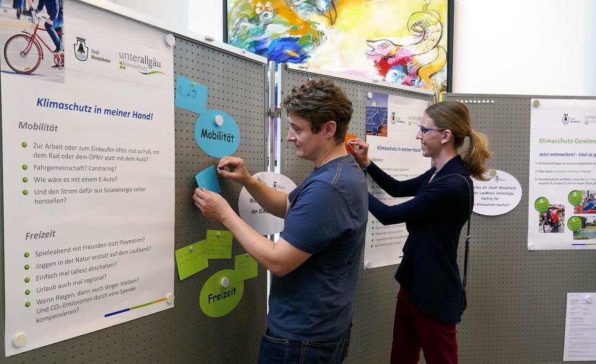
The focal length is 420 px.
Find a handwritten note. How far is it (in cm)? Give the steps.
Position in the image: (192, 259)
Endpoints: (178, 275), (204, 241)
Span in pixels = √((204 − 178)² + (275 − 241)²) = 43 px
Actual span ≈ 15.0 cm
Depth = focal length × actual span ÷ span in pixels = 420 × 15.0 ÷ 43 = 146.5 cm
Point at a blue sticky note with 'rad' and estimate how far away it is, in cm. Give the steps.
Position in the image: (190, 95)
Endpoints: (176, 77), (204, 111)
Span in pixels = √((204 − 176)² + (111 − 77)²) = 44 px
Actual span ≈ 15.1 cm
Depth = focal length × actual span ÷ span in pixels = 420 × 15.1 ÷ 44 = 144.1 cm
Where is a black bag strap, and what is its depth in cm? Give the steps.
Position in the image: (468, 231)
Endpoints: (462, 174), (465, 288)
Span in pixels = √((465 − 462)² + (288 − 174)²) = 114 px
Actual span ≈ 50.9 cm
Depth = focal length × actual span ÷ span in pixels = 420 × 50.9 ÷ 114 = 187.5 cm
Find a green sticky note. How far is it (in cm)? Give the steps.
Position in the image: (221, 293)
Endpoints: (206, 314), (234, 273)
Span in pixels = √((234 − 206)² + (314 − 273)²) = 50 px
Actual span ≈ 18.9 cm
Depth = focal length × actual span ÷ span in pixels = 420 × 18.9 ÷ 50 = 158.8 cm
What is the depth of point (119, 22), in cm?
125.2
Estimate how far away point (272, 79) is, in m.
1.79
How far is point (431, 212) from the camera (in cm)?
171.2
